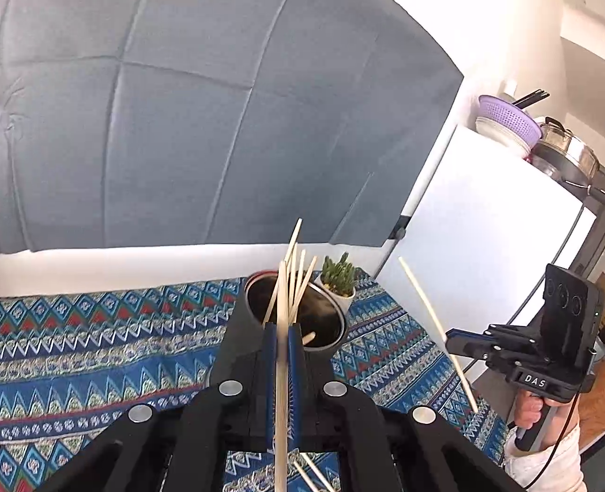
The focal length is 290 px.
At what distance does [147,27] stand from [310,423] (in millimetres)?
439

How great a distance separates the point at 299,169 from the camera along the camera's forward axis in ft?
1.831

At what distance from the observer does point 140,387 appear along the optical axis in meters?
0.267

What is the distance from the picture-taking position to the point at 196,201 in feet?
1.557

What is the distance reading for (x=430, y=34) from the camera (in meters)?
0.506

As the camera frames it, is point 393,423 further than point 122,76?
No

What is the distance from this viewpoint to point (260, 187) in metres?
0.533

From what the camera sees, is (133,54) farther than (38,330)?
Yes

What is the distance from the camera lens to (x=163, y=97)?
1.107ft

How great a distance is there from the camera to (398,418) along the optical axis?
0.228ft

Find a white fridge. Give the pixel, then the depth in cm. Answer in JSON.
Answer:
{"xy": [483, 246], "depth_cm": 73.5}

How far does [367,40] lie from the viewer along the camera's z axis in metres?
0.450

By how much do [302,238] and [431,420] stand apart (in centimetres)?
63.5

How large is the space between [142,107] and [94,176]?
124 millimetres

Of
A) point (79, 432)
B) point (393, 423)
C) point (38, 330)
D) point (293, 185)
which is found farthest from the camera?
point (293, 185)

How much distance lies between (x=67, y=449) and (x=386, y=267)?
995 millimetres

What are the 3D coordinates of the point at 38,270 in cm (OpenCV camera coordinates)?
(-45.3, 3.6, 34.3)

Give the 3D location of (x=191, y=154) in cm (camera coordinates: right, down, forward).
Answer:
(-17.2, -14.5, 41.8)
